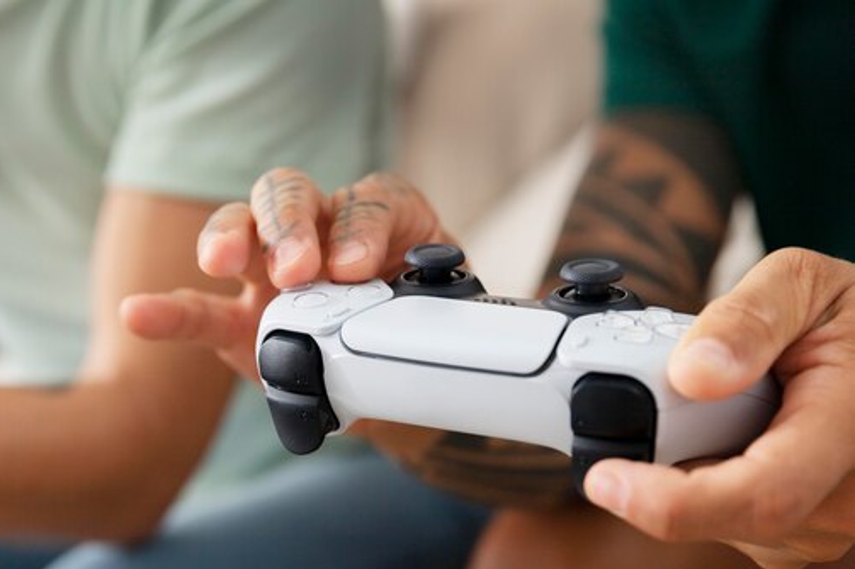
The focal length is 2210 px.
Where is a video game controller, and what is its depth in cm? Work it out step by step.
Position in the image: (497, 367)
Edges: (257, 337), (777, 398)
Size in pixels = √((777 - 257)² + (398 - 337)²) = 524 px
Physical size ≈ 15.4 cm
Depth = focal length · physical size / size in pixels = 2210 · 15.4 / 524 = 65.0 cm
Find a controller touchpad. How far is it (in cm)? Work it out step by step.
Position in the image: (458, 333)
Edges: (342, 328), (558, 338)
Size in pixels = √((558 - 342)² + (338 - 328)²) = 216 px
Physical size ≈ 6.4 cm
Depth = focal length · physical size / size in pixels = 2210 · 6.4 / 216 = 65.5 cm
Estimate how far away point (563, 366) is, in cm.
63.3
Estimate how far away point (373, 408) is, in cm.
66.6
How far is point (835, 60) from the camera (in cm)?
87.2
